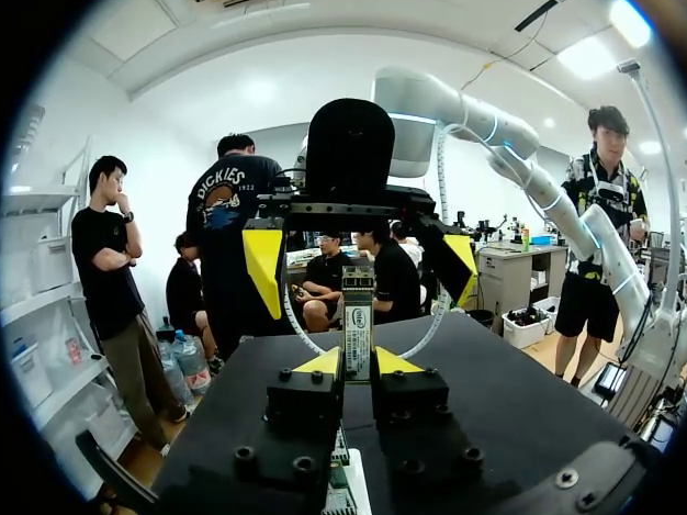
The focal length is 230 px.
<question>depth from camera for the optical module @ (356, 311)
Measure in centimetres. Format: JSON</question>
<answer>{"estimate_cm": 12.0}</answer>
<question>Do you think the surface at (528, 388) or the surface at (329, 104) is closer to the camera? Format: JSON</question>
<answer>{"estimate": "surface at (329, 104)"}</answer>
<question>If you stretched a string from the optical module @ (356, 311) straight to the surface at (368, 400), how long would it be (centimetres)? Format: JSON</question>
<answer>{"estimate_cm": 31.7}</answer>
